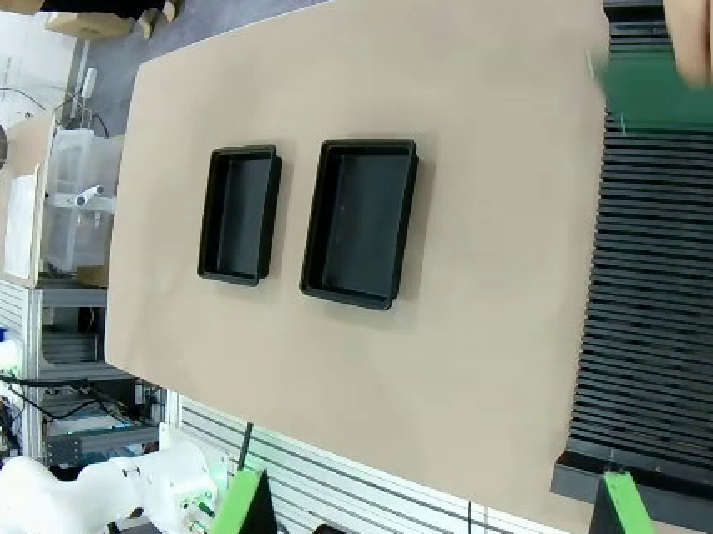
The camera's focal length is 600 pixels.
Input: Would you say the rack at (687,306) is behind the surface at (491,69), depth-wise, from the camera's view?
Output: No.
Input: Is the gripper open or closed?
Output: The gripper is open, with its green-tipped fingers spread apart.
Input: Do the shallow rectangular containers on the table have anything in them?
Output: No, they look empty.
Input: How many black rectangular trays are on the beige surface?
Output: There are two black rectangular trays.
